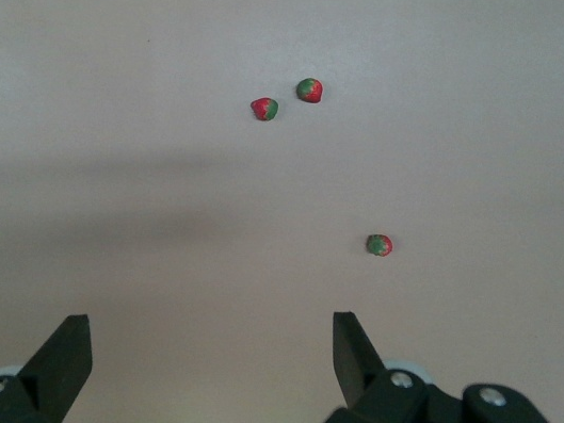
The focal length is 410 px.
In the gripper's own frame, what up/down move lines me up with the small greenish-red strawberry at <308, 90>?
0.120 m up
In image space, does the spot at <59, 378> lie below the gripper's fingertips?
yes
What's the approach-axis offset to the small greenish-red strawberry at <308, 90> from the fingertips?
0.409 m
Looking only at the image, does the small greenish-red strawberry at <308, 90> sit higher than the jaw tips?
yes
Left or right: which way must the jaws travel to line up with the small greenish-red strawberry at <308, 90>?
right
